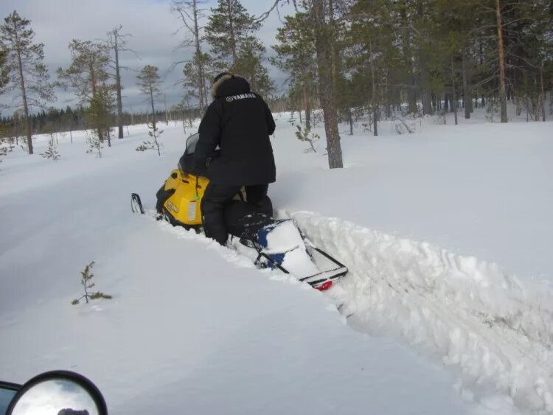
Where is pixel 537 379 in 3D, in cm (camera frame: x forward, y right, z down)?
(214, 148, 98)

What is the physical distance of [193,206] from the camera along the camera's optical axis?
455 cm

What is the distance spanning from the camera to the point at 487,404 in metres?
1.90

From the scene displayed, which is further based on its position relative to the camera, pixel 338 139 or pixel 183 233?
pixel 338 139

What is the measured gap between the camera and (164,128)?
3800cm

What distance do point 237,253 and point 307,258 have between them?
2.80ft

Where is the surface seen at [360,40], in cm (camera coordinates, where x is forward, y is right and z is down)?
(944, 211, -416)

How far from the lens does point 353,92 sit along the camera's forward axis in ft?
52.5

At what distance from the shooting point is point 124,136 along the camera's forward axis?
32688mm

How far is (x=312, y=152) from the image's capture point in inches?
400

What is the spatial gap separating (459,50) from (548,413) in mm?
19761

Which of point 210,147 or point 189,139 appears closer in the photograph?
point 210,147

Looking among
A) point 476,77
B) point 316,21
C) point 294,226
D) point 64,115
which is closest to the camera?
point 294,226

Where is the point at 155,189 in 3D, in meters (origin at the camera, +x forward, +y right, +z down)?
(8.04, -2.56, -0.38)

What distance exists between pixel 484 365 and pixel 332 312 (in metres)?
0.98

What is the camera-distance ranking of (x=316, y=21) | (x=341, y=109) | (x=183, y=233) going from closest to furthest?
(x=183, y=233)
(x=316, y=21)
(x=341, y=109)

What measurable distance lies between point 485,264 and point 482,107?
3321 centimetres

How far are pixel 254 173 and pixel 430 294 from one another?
213cm

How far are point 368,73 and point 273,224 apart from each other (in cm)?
1328

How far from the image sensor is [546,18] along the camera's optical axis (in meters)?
17.4

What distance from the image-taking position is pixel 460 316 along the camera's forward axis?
262cm

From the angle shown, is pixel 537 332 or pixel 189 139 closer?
pixel 537 332

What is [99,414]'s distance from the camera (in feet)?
3.01
